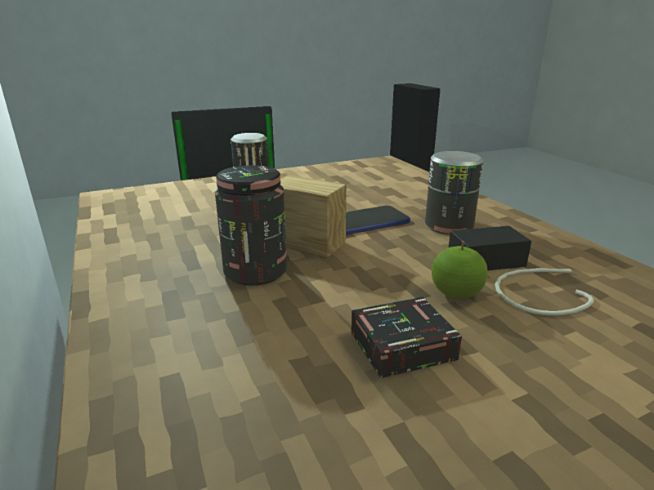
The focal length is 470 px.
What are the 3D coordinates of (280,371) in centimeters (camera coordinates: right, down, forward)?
(-4.1, 11.3, 41.9)

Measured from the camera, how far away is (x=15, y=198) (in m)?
0.728

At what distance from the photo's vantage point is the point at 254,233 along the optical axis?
525 millimetres

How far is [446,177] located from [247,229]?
30.3cm

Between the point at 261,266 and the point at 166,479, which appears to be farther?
the point at 261,266

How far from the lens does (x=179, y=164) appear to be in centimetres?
198.7

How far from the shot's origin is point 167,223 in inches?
29.04

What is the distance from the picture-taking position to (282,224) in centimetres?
54.8

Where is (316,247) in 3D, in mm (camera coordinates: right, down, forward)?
(-14, 4, 628)

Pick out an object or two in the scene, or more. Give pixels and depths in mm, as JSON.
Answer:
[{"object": "box", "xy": [405, 336], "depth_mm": 418}, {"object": "jar", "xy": [251, 224], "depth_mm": 519}, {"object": "can", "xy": [453, 191], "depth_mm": 664}]

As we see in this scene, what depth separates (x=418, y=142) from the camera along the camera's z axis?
2486mm

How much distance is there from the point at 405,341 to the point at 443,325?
0.153 ft

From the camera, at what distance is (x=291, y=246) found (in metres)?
0.647

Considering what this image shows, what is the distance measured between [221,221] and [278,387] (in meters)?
0.215

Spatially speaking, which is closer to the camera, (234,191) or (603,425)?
(603,425)

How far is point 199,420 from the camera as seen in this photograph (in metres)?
0.367

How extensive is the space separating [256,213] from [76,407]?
0.249 metres

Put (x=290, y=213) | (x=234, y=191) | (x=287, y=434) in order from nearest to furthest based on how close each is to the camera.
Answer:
(x=287, y=434) → (x=234, y=191) → (x=290, y=213)
